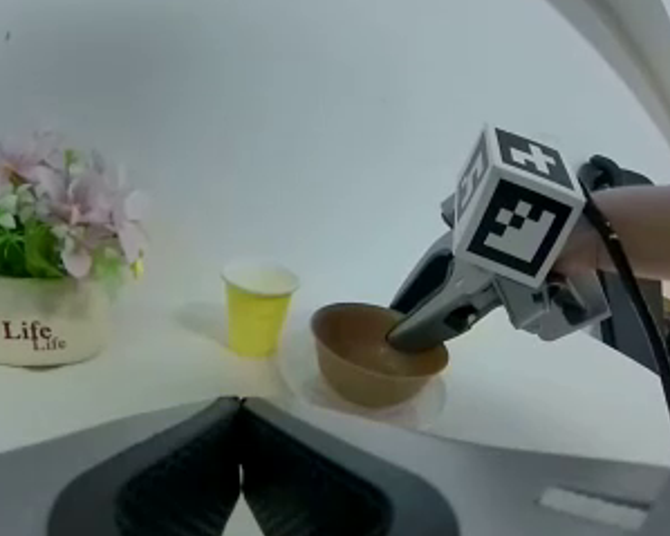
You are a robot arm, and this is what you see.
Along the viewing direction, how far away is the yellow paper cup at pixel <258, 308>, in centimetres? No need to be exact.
29 centimetres.
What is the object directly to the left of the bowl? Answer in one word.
Cup
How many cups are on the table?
There is one cup on the table.
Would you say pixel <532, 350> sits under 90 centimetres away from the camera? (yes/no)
Yes.
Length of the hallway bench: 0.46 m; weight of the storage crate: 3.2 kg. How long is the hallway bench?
The hallway bench is 0.46 m long.
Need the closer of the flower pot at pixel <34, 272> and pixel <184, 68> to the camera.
The flower pot at pixel <34, 272>.
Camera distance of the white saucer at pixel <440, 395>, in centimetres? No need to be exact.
33 centimetres.
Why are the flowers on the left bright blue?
They aren't blue; the flowers are pale pink.
